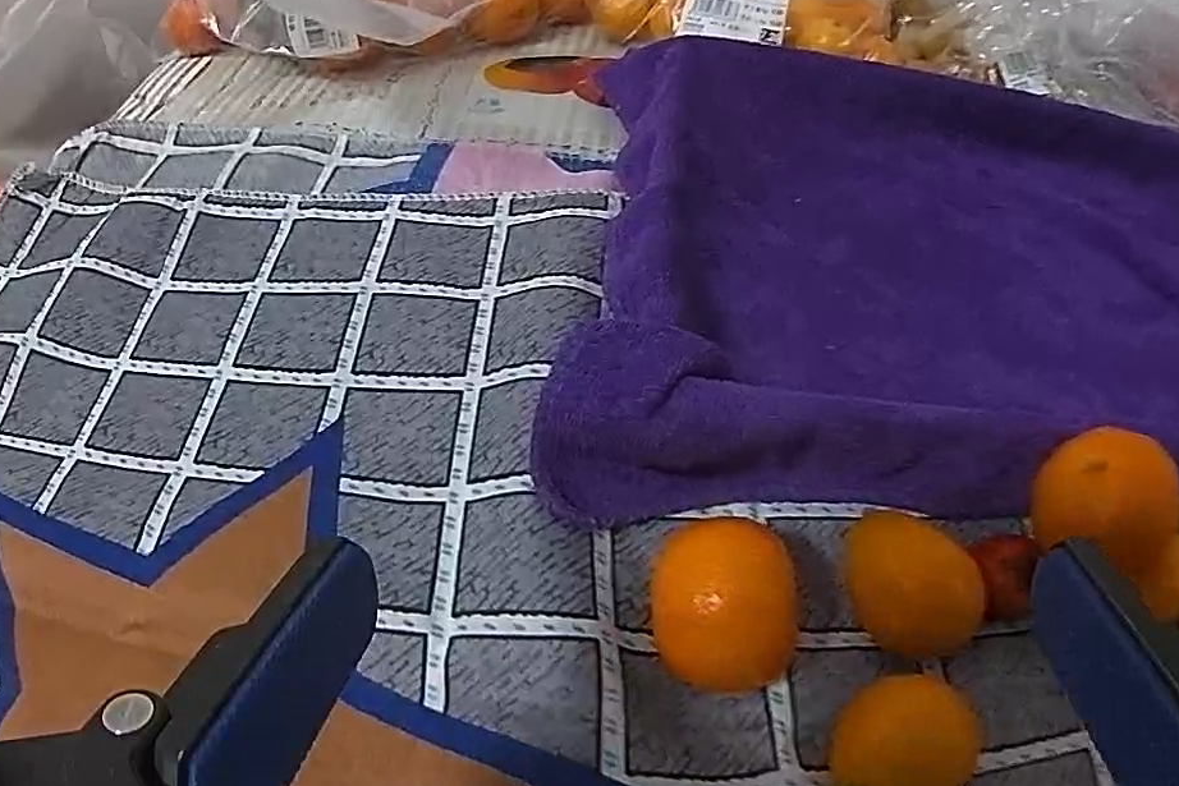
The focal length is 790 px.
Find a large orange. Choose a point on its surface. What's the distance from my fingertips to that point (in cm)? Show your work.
Where the fingertips would meet: at (706, 524), depth ≈ 13.1 cm
Large orange: at (723, 588), depth ≈ 15.6 cm
Forward = object depth - fingertip depth = 15.6 - 13.1 = 2.5 cm
Right of the fingertips ≈ 0.3 cm
Down from the fingertips ≈ 2.1 cm
Total distance = √(forward² + right² + down²) = √(2.5² + 0.3² + 2.1²) = 3.3 cm
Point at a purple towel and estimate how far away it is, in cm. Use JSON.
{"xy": [880, 281], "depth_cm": 28.0}
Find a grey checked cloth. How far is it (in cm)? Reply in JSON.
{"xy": [169, 304], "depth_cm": 22.8}
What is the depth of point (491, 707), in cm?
15.7
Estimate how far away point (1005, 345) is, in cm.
26.5
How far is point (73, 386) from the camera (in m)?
0.20
